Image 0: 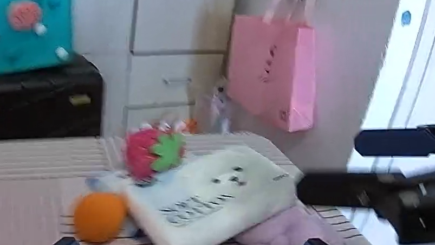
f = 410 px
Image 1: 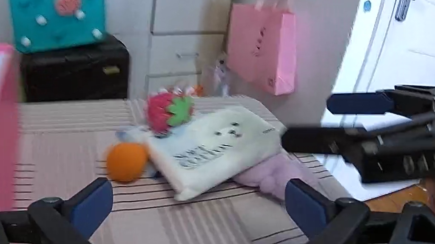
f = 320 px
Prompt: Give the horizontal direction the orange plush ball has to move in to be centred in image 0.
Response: right

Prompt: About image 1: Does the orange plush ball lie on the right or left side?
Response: left

